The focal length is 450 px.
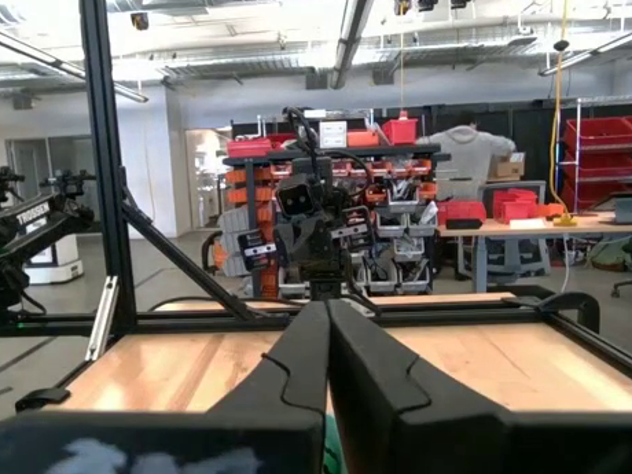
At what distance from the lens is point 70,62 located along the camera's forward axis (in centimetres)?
439.4

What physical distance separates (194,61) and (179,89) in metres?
0.396

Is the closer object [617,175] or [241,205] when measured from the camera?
[241,205]

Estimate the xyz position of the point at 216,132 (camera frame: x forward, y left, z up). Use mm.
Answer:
(4944, 1125, 1171)

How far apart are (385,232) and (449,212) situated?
17.58 inches

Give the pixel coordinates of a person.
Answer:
(465, 151)

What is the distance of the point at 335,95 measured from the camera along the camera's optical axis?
16.271 feet

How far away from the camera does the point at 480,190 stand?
288.1 centimetres

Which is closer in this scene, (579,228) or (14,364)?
(579,228)

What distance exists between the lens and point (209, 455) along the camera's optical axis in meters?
0.034

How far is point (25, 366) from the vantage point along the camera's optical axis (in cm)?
266.1

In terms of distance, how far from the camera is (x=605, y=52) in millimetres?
4829

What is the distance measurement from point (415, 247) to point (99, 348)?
1.820 metres

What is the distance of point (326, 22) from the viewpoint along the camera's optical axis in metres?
4.347

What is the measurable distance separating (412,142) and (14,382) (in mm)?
2596

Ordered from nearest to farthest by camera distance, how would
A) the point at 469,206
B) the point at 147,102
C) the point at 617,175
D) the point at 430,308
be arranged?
the point at 430,308 < the point at 469,206 < the point at 617,175 < the point at 147,102

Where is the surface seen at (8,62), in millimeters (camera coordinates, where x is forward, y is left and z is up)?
(4276, 3119, 1775)

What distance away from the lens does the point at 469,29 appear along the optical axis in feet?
14.953
